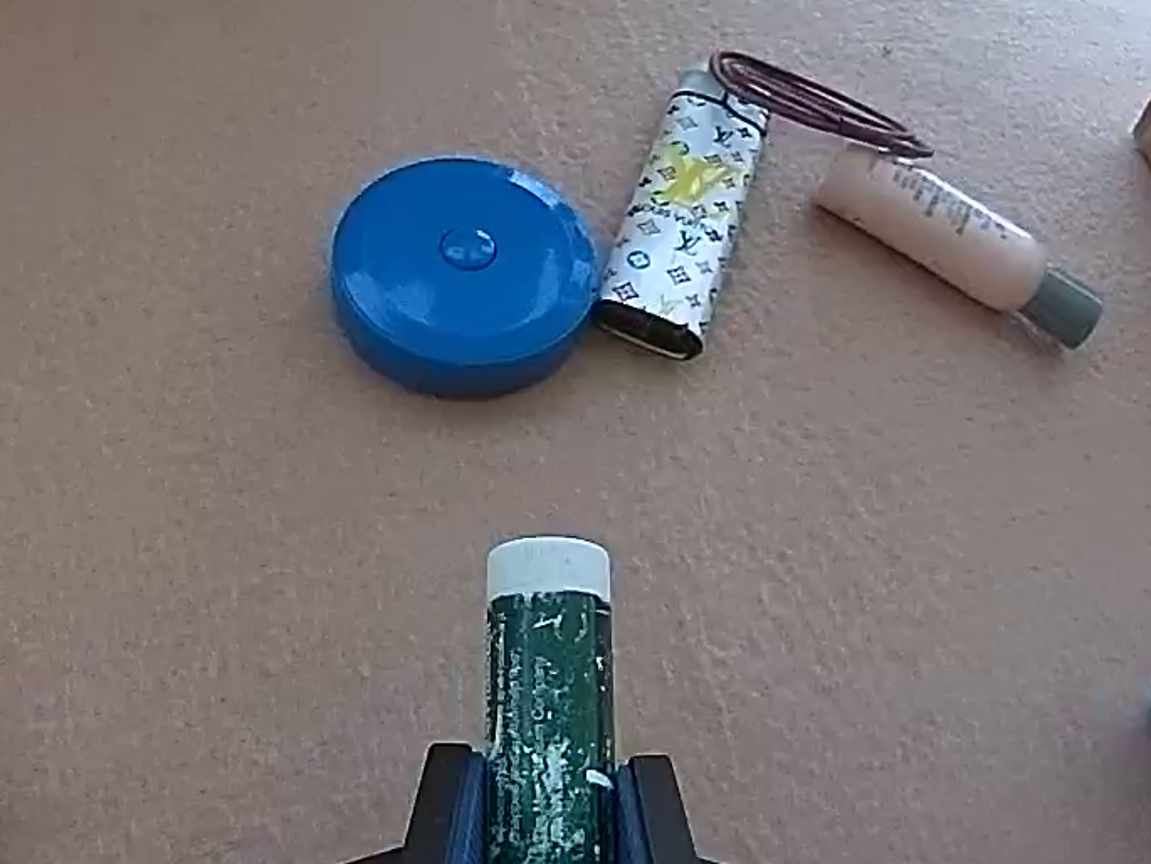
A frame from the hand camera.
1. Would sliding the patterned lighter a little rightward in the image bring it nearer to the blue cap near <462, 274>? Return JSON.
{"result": "no"}
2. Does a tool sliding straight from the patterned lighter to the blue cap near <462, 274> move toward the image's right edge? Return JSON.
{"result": "no"}
